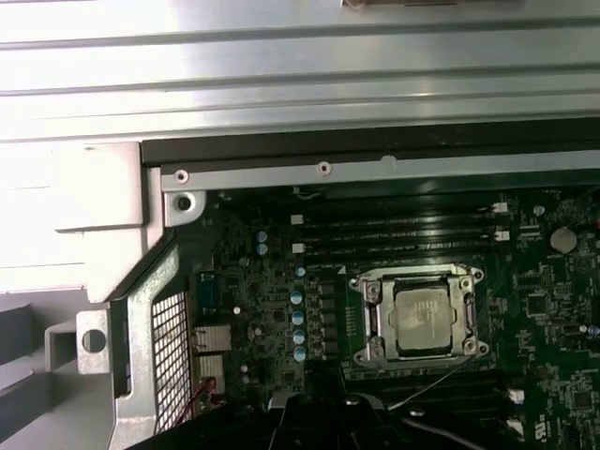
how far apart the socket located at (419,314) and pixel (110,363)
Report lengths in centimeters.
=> 20.6 cm
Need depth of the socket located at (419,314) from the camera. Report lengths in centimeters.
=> 27.0 cm
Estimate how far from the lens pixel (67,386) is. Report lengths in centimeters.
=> 28.6 cm
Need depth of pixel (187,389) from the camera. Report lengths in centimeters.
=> 22.9 cm
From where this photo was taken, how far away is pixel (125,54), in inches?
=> 11.8 in
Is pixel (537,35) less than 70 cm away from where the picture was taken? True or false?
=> true
